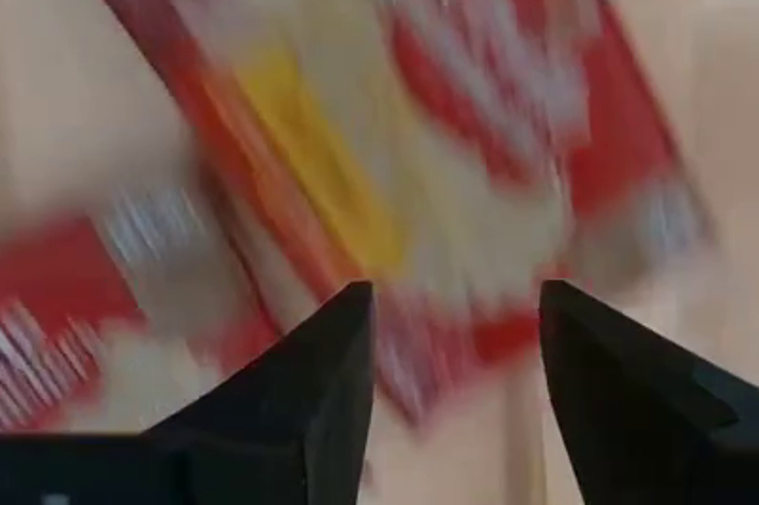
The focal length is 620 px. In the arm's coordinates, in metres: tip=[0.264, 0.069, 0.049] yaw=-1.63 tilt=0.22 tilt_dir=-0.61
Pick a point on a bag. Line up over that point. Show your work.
Bag: at (371, 139)
Where the gripper would land: (426, 236)
Gap right in the picture ≈ -0.014 m
Gap up in the picture ≈ 0.025 m
Picture right, in the arm's axes = (cos(yaw), sin(yaw)) = (cos(-1.63), sin(-1.63)) = (-0.059, -0.998)
Picture up, in the arm's axes = (-sin(yaw), cos(yaw)) = (0.998, -0.059)
Move = gap right × picture right + gap up × picture up = -0.014 × (-0.059, -0.998) + 0.025 × (0.998, -0.059) = (0.026, 0.012) m
Goal = tip + move = (0.264, 0.069) + (0.026, 0.012) = (0.290, 0.081) m
Length of the move = √(0.026² + 0.012²) = 0.029 m
Already lined up (within 0.02 m)? 0.029 ≥ 0.02, so no
